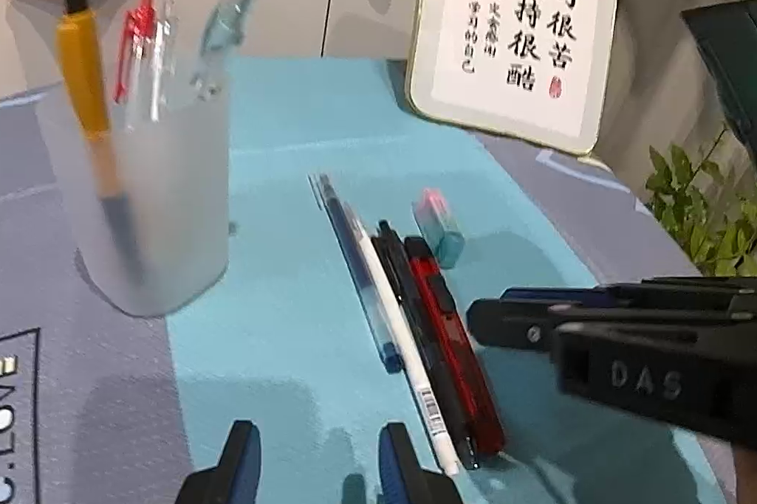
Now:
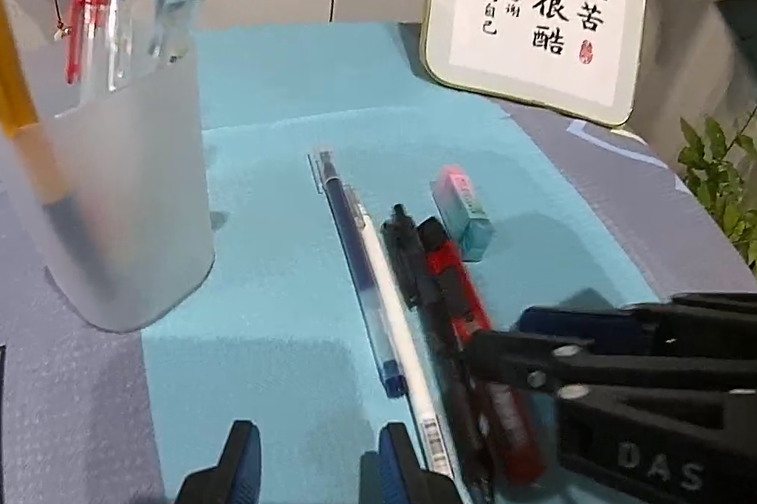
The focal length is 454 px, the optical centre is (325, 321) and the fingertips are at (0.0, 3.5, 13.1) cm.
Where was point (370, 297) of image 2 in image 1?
[369, 294]
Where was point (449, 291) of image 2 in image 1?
[432, 291]
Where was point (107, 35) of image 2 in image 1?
[152, 65]
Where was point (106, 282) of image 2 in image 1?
[142, 271]
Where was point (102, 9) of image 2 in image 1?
[148, 41]
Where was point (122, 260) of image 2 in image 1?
[155, 254]
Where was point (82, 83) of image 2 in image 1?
[128, 103]
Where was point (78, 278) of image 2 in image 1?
[117, 267]
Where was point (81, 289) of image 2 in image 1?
[117, 278]
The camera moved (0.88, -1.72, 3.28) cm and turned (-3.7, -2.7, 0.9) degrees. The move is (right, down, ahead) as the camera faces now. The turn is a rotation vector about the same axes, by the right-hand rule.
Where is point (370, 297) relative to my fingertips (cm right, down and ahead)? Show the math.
In image 1: (369, 294)
Lens distortion: small
Without the rotation = (369, 294) rotated by (3.7, 2.7, -0.9) degrees = (390, 263)
Disparity in y = 263 − 297 = -34 px
Pixels from centre = 263 − 321 = -58 px
Depth = (focal length × move down − pixels from centre × move ahead) ÷ disparity = (454 × (-1.72) − (-58) × 3.28) ÷ (-34) = (-780.88 − (-190.24)) ÷ (-34) = -590.64 ÷ (-34) = 17.4 cm
Right of the camera = (x − centre x) × depth ÷ focal length = (370 − 325) × 17.4 ÷ 454 = 1.7 cm
Down from the camera = (y − centre y) × depth ÷ focal length = (297 − 321) × 17.4 ÷ 454 = -0.9 cm
Offset = (right, down, depth) − fingertips = (1.7, -0.9, 17.4) − (0.0, 3.5, 13.1) = (1.7, -4.4, 4.3) cm
Is that point where the fingertips would close? no
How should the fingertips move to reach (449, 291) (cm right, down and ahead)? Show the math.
In image 1: (432, 291)
Lens distortion: small
Without the rotation = (432, 291) rotated by (3.7, 2.7, -0.9) degrees = (455, 259)
Disparity in y = 259 − 291 = -32 px
Pixels from centre = 259 − 321 = -62 px
Depth = (focal length × move down − pixels from centre × move ahead) ÷ disparity = (454 × (-1.72) − (-62) × 3.28) ÷ (-32) = (-780.88 − (-203.36)) ÷ (-32) = -577.52 ÷ (-32) = 18.0 cm
Right of the camera ≈ 5.1 cm
Down from the camera ≈ -1.3 cm
Offset = (right, down, depth) − fingertips = (5.1, -1.3, 18.0) − (0.0, 3.5, 13.1) = (5.1, -4.8, 4.9) cm
Is that point where the fingertips would close? no
